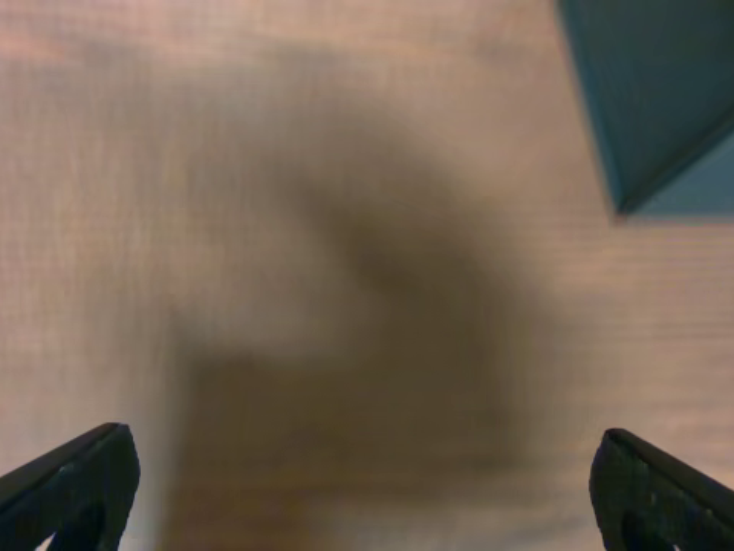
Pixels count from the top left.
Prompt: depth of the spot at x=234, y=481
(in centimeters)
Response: around 14.6 cm

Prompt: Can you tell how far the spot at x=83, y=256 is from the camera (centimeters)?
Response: around 16.5 cm

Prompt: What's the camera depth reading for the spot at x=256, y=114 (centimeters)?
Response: around 19.3 cm

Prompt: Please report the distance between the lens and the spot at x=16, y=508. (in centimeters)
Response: around 6.4 cm

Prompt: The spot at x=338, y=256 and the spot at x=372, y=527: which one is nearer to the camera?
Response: the spot at x=372, y=527

